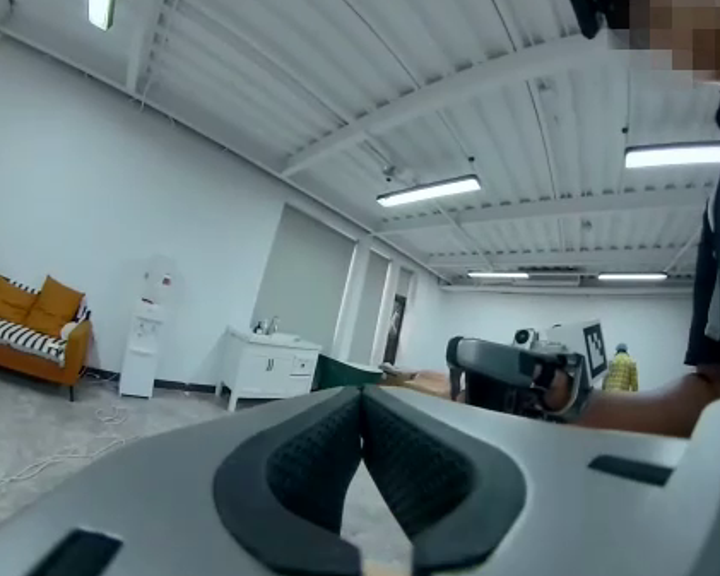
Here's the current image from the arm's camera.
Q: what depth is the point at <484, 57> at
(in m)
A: 1.221
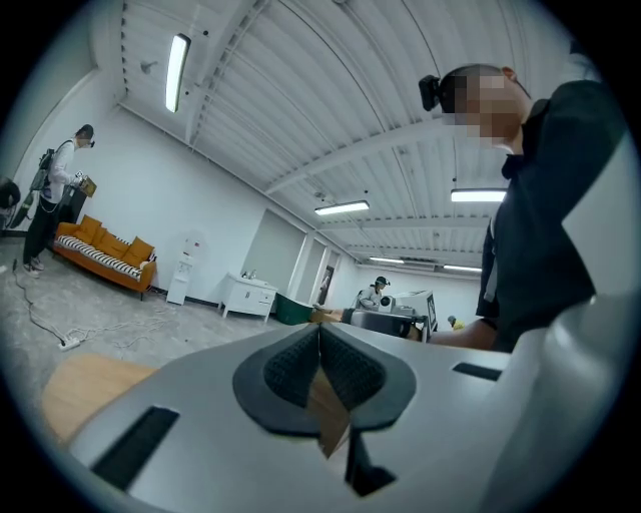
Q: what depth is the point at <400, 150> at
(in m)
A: 1.581
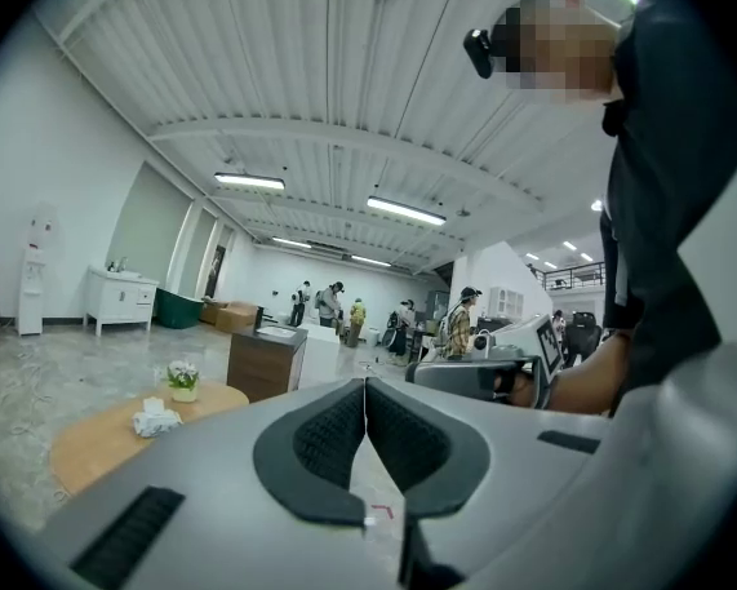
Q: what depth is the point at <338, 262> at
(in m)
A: 5.006
